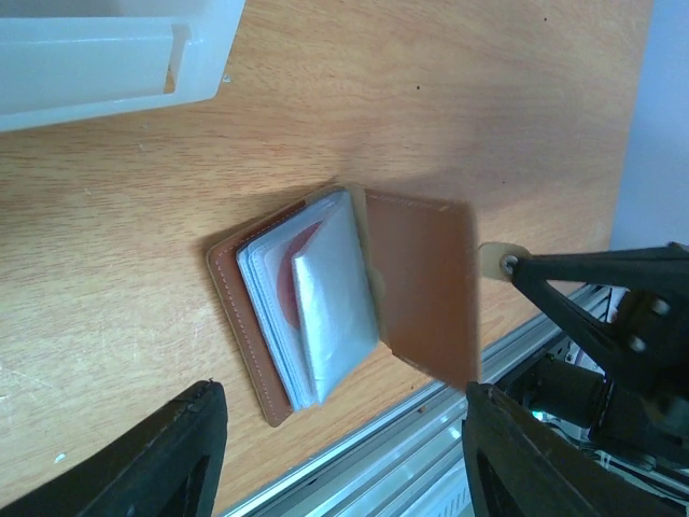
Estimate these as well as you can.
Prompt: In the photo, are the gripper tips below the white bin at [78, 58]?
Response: Yes.

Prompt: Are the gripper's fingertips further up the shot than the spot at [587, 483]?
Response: Yes.

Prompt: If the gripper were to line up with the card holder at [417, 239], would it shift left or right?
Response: right

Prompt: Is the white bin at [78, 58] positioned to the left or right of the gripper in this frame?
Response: Going by the photo, left.

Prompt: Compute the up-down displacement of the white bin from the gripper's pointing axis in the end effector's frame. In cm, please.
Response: Target offset 7.1 cm up.

